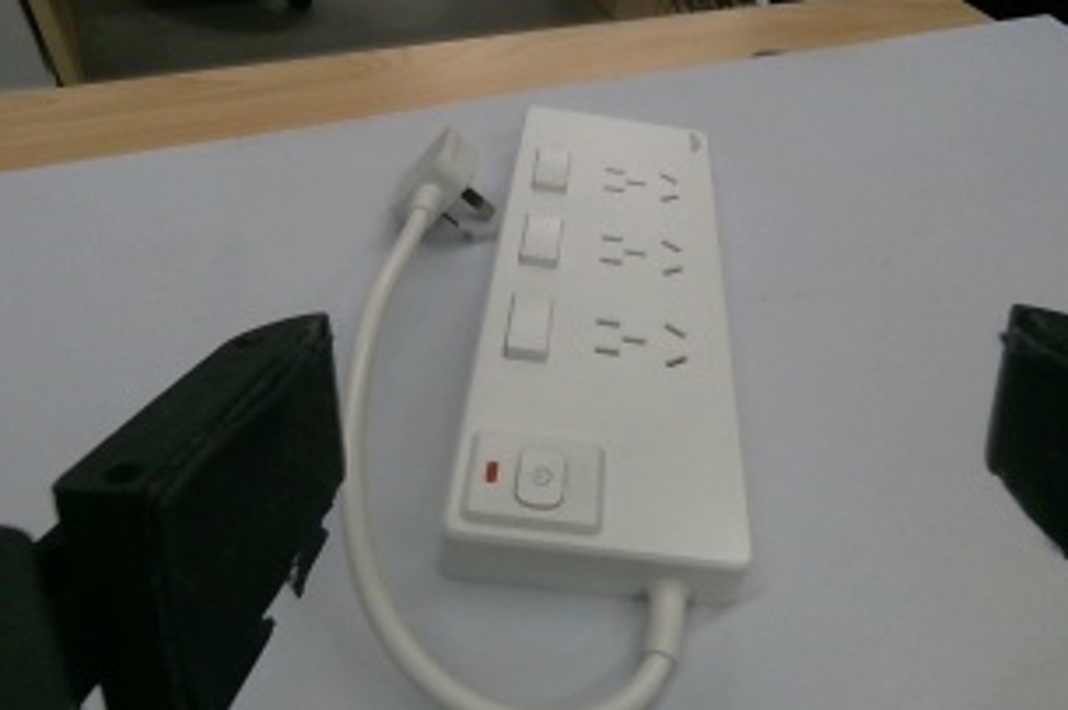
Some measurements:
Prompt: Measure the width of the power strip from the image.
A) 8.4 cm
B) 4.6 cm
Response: A)

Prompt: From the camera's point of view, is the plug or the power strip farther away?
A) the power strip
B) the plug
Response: B)

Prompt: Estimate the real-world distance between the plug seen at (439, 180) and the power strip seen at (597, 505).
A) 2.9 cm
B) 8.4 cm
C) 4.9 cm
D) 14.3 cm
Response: D)

